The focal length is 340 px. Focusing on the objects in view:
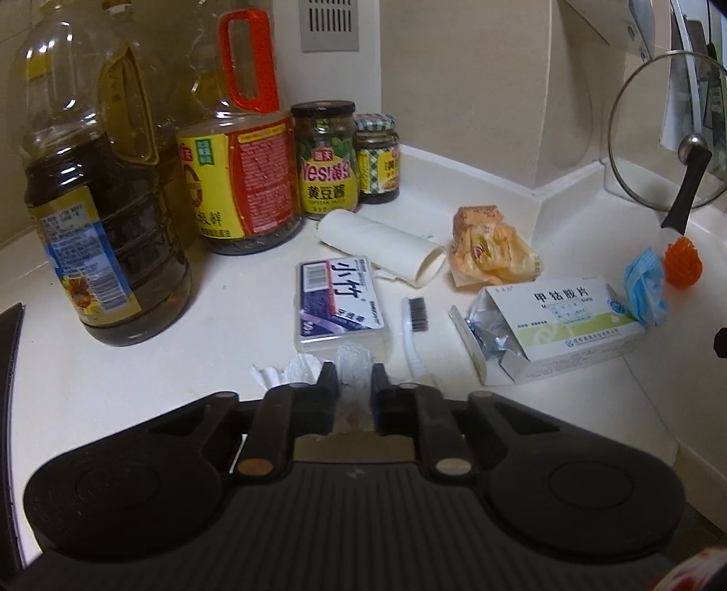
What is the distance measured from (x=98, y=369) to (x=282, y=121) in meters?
0.253

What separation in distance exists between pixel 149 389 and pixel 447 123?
0.377 m

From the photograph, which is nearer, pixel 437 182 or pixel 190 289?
pixel 190 289

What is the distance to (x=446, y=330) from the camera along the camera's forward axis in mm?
231

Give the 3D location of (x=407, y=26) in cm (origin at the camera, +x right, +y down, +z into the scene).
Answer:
(6.3, -30.7, 30.5)

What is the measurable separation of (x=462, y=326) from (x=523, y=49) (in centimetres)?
25.6

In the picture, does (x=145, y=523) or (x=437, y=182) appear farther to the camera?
(x=437, y=182)

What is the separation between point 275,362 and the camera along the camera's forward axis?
0.212 m

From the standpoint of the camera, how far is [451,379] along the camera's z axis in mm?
198

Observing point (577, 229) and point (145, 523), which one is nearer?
point (145, 523)

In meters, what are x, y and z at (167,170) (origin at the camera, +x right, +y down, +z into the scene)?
(-0.178, -0.115, 0.277)

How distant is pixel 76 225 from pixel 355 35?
1.181 ft

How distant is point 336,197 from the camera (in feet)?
1.113

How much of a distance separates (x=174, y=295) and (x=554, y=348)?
267mm

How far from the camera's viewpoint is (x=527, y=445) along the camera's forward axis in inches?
2.46

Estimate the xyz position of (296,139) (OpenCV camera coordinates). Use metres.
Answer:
(-0.056, -0.149, 0.310)

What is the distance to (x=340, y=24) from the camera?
30.6cm

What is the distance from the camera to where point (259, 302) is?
0.260m

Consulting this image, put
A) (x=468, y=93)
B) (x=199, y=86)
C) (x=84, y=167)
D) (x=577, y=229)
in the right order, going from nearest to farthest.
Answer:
(x=84, y=167) → (x=199, y=86) → (x=468, y=93) → (x=577, y=229)

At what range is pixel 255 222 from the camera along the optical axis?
29.2cm

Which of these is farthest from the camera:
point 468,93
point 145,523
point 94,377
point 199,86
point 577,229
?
point 577,229

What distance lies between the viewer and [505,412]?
8.4 centimetres

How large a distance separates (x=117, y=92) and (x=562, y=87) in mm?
377
